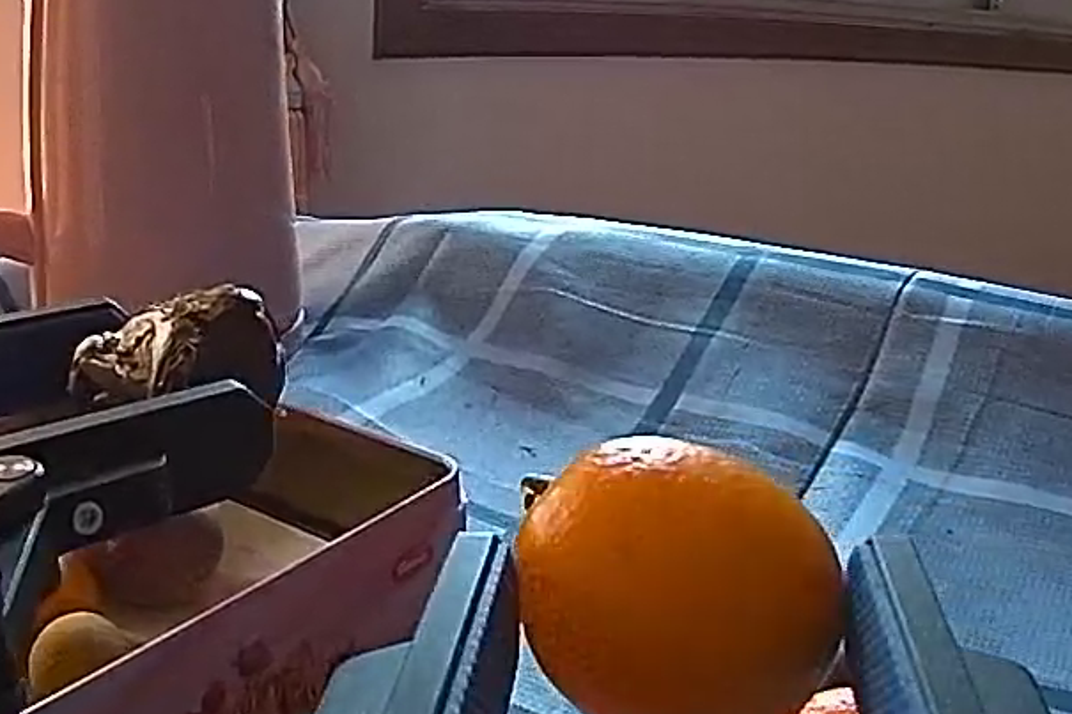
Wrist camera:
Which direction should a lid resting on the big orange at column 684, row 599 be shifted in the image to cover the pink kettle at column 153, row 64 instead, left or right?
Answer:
Left.
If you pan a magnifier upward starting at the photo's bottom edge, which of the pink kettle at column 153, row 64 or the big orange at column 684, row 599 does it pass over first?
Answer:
The big orange.
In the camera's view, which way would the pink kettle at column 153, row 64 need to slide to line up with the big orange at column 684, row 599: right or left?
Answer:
Right.
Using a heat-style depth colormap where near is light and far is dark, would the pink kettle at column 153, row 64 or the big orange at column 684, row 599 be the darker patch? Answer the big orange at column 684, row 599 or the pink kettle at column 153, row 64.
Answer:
The pink kettle.
